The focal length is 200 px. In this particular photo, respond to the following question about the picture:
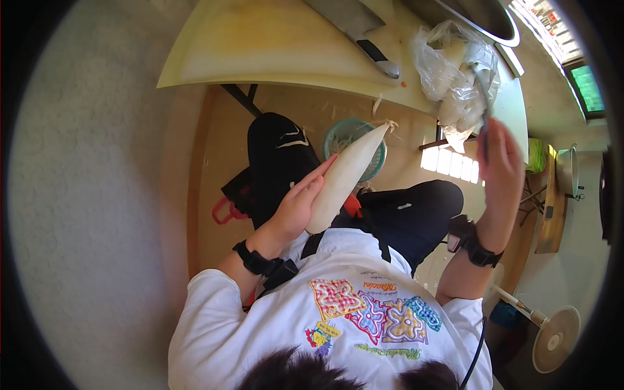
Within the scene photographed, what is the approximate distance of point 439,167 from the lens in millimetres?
1032

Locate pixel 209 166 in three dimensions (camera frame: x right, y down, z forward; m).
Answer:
(-0.614, -0.177, 1.091)

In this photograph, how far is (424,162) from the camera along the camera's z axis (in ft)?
3.403

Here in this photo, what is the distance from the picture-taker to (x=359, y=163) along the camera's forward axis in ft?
0.959

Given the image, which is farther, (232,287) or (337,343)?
(232,287)

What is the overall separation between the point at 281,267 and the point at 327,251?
0.299 ft

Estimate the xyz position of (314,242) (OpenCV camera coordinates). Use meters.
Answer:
(0.006, 0.092, 0.379)

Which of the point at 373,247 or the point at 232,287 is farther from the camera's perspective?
the point at 373,247

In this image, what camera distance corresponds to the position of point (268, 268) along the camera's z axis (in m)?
0.332

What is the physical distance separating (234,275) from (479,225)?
38.9 centimetres

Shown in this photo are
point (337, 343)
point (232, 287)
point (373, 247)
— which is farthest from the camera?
point (373, 247)

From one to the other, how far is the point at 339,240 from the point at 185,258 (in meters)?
1.009

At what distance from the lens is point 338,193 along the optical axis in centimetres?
29.8

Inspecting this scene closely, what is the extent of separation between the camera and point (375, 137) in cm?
29.6

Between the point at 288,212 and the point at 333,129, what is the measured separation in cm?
58.3

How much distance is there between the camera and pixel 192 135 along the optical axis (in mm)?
931

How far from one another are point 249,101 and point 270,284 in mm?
809

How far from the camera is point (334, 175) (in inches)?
11.57

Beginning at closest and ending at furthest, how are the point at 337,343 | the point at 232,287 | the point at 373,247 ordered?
the point at 337,343, the point at 232,287, the point at 373,247

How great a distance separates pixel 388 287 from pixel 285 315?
0.160 meters

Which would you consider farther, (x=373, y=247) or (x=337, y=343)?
(x=373, y=247)

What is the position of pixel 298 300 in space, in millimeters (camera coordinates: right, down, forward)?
(-15, 126, 217)

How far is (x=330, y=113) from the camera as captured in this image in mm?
1007
